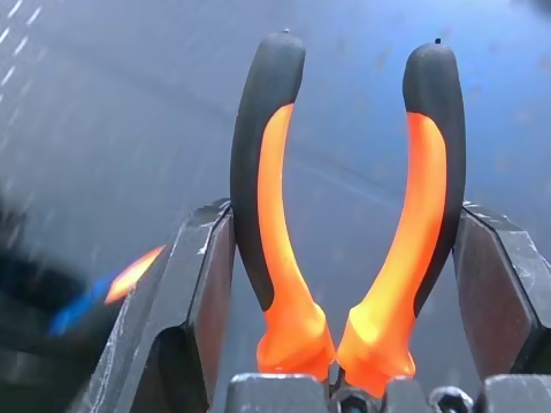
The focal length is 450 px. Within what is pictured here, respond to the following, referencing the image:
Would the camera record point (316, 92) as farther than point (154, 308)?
Yes

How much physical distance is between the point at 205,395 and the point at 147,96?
0.251 meters

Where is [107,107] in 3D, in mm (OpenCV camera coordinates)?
(-115, -68, 320)

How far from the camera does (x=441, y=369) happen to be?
21.0cm

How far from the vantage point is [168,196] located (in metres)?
0.288

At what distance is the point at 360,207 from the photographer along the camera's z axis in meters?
0.236

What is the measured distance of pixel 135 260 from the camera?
0.293 metres

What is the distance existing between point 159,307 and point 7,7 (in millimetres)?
402

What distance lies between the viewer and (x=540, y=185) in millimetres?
200

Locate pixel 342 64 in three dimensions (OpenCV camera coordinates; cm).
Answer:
(3.7, -8.0, 25.3)

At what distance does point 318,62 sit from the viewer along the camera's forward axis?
0.259m

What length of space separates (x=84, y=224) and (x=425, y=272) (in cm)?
25.7

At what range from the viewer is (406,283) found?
0.394 feet

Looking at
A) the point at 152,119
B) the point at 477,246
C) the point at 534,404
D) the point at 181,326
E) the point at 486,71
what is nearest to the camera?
the point at 534,404

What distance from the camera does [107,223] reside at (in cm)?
30.7

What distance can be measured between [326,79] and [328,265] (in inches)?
4.07

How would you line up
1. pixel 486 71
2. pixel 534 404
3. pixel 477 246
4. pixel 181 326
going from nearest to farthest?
1. pixel 534 404
2. pixel 181 326
3. pixel 477 246
4. pixel 486 71

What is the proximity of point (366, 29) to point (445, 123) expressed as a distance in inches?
6.13

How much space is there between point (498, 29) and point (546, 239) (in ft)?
0.354

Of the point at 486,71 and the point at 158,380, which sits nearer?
the point at 158,380

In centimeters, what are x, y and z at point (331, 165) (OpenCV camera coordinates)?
(3.0, -2.3, 24.6)

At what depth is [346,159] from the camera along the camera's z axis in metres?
0.243
